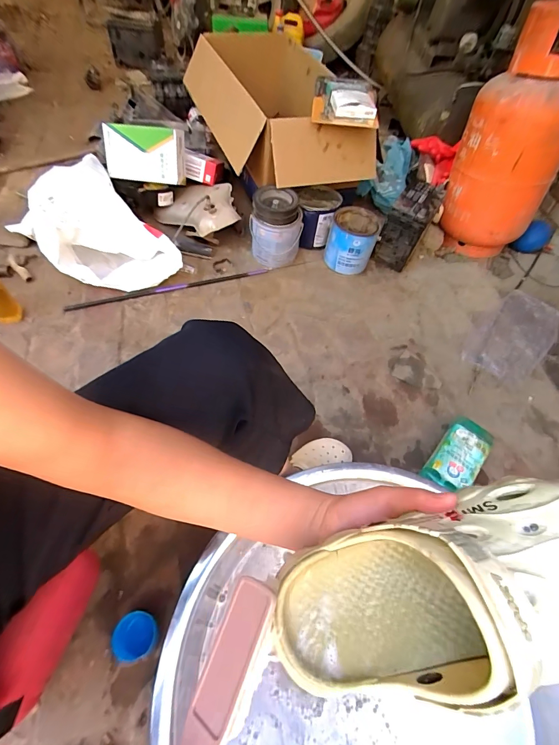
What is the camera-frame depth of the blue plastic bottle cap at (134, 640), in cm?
59.7
